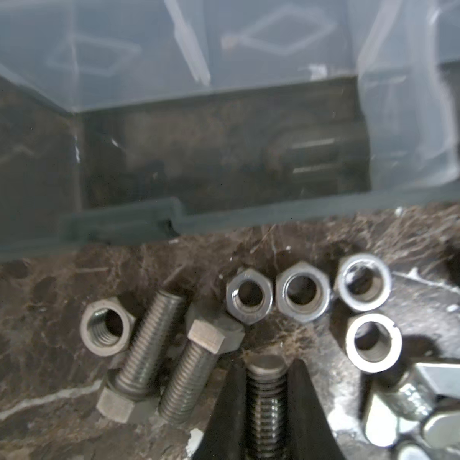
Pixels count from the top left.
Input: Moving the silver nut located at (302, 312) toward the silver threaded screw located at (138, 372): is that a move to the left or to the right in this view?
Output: Left
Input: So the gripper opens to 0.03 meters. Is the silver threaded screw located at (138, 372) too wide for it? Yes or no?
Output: No
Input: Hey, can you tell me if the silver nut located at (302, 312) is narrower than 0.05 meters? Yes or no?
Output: Yes
